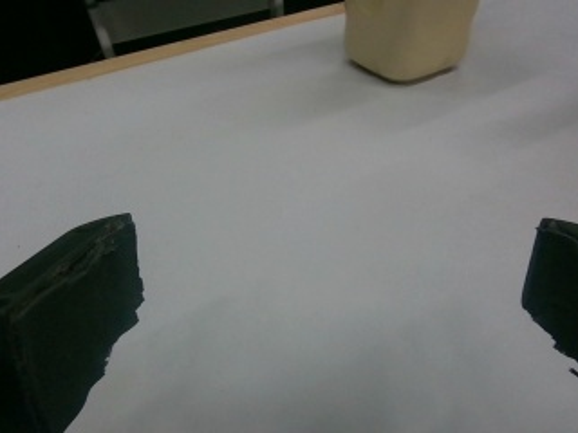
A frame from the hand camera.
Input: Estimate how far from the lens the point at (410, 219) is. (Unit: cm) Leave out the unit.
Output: 20
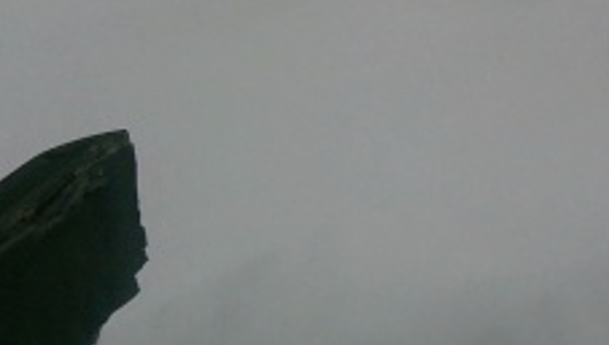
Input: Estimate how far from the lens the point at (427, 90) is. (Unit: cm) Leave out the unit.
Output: 22
